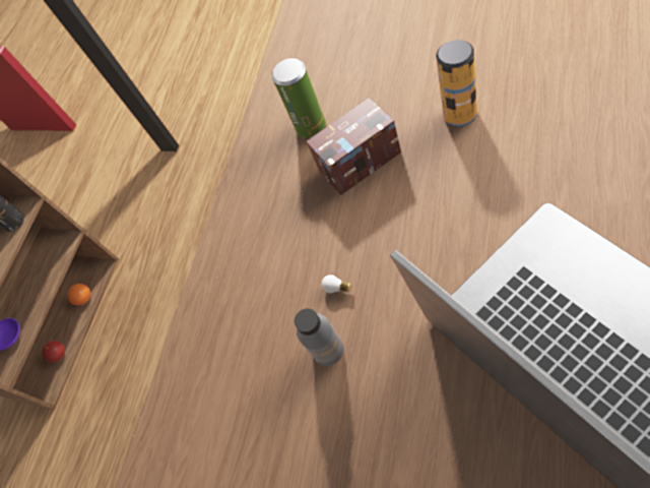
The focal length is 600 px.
Report the point-to-point distance between the laptop at x=564, y=331 and the bulb at x=335, y=285.

0.299 m

Which is closer: the box at x=354, y=145, the laptop at x=564, y=331?

The laptop

Does point x=72, y=6 or the can at x=457, y=82 sit farther from the camera?

Point x=72, y=6

